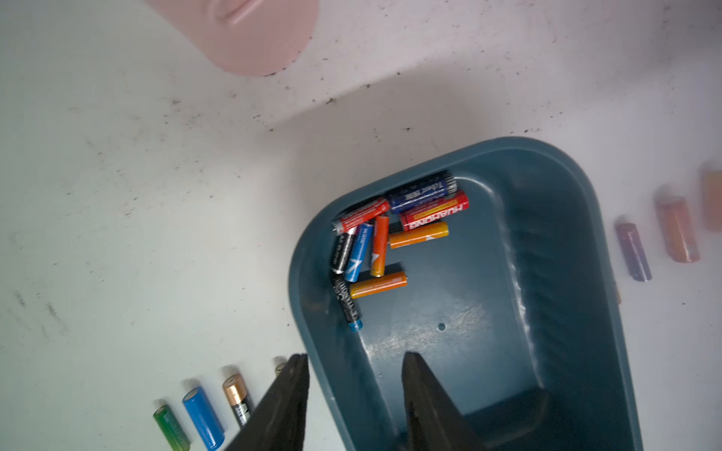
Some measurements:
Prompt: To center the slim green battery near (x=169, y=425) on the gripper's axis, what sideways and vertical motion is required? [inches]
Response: Move 6.2 in to the left and 5.8 in down.

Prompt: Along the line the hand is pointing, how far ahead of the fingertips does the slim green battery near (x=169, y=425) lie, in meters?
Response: 0.054 m forward.

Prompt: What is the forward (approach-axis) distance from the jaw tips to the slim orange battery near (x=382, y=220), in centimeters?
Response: Around 9.9 cm to go.

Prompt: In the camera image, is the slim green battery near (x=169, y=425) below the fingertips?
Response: Yes.

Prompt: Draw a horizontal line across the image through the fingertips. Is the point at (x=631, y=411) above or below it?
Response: The point at (x=631, y=411) appears below the fingertips in the image.

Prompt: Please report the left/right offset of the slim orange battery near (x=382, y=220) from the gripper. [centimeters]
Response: Just about 1.7 cm to the right.

